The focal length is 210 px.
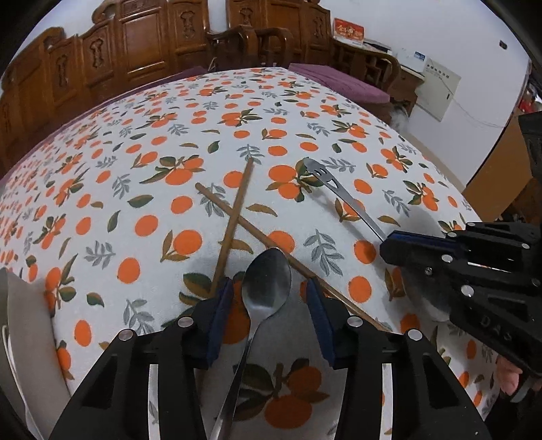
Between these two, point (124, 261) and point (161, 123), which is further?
point (161, 123)

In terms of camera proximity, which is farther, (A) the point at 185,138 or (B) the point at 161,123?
(B) the point at 161,123

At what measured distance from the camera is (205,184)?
17.7 cm

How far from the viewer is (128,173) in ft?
0.594

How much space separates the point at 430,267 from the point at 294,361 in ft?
0.313

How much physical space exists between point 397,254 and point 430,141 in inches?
66.06

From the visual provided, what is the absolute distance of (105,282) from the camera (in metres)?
0.118

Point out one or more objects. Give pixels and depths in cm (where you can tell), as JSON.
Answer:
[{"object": "tablecloth", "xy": [142, 264], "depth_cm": 13.1}, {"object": "crossed chopsticks", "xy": [237, 210], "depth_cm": 16.3}, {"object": "grey tray", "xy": [28, 335]}, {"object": "plain spoon", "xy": [266, 287], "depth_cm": 12.1}]

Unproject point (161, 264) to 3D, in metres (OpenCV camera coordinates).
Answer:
(-0.078, 0.024, 0.133)

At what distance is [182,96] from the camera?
0.304 m

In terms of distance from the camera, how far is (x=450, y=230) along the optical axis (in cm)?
17.6

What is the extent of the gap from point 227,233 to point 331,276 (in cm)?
8.1

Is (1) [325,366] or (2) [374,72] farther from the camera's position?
(2) [374,72]

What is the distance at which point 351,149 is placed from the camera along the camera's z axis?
23.0 centimetres

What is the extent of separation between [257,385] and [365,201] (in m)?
0.176

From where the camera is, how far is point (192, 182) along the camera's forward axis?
0.177 m

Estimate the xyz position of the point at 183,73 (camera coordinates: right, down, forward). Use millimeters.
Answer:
(-420, -758, 727)

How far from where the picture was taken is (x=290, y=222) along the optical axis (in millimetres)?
161
